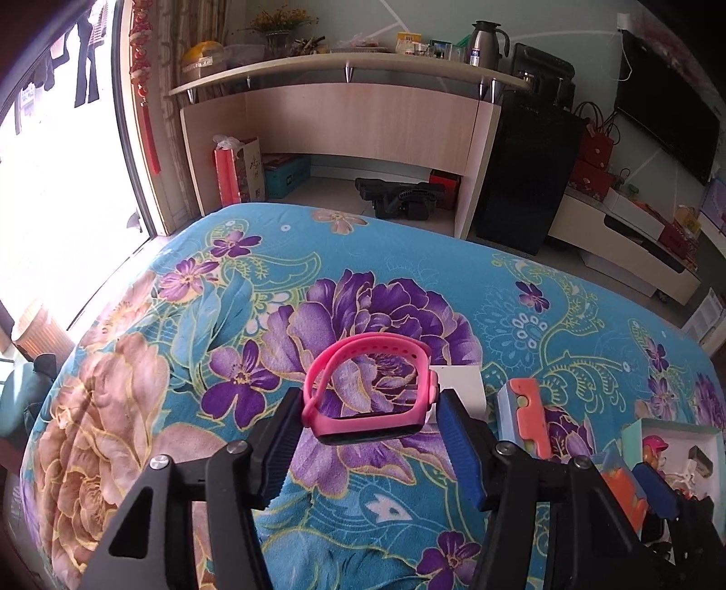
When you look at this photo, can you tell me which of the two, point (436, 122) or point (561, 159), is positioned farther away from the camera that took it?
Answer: point (436, 122)
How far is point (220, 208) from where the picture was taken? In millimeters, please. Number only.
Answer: 1200
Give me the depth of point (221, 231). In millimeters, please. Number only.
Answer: 339
